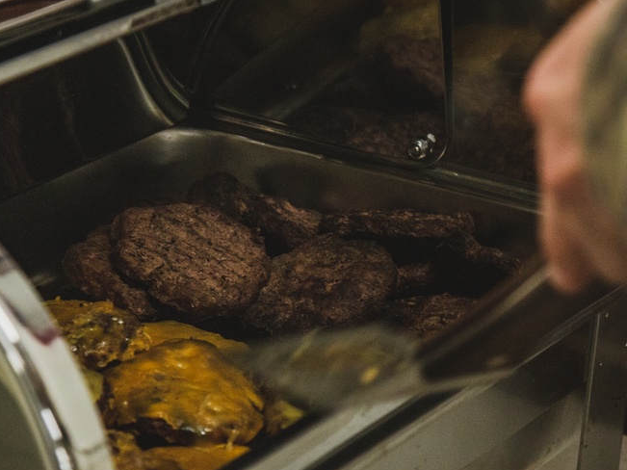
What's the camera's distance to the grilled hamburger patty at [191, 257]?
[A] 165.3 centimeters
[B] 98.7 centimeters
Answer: [B]
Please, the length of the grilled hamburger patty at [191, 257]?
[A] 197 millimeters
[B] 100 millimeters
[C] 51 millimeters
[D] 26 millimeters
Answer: [B]
